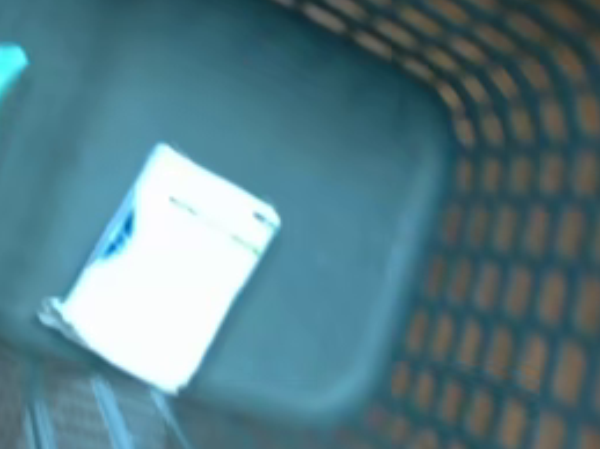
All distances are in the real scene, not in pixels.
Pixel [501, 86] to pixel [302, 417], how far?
223 mm
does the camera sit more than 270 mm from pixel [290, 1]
Yes
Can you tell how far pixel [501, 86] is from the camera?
434 mm
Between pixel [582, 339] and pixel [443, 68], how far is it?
181 mm
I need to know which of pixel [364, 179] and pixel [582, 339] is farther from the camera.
Pixel [364, 179]
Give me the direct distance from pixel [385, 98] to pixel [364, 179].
53 mm
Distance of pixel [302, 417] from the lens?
448 mm
